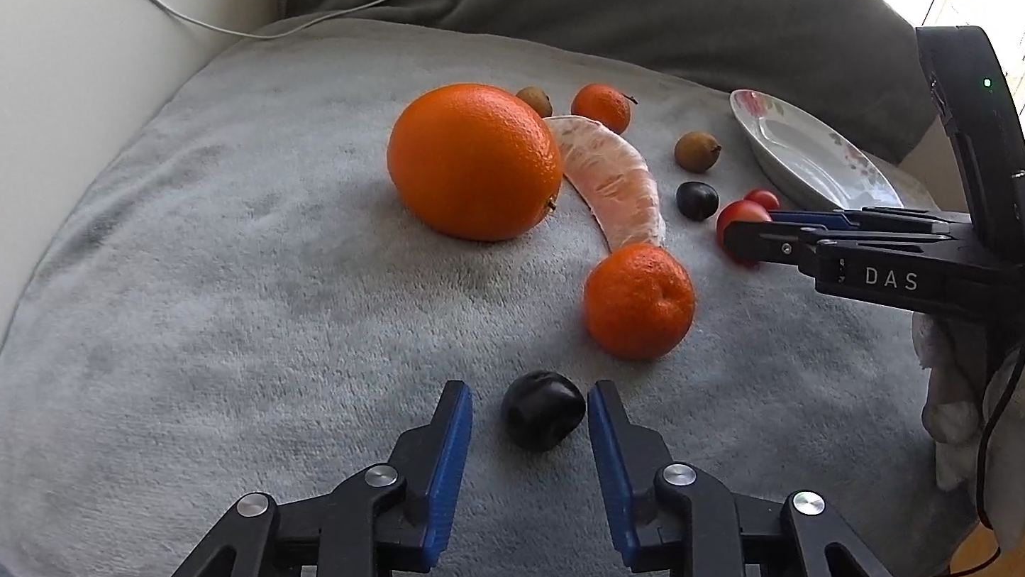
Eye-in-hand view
In camera coordinates, the small dark plum located at [543, 411] has a depth of 12 centimetres.
Along the camera's viewing axis, the grey blanket located at [220, 306] is 13 centimetres out.
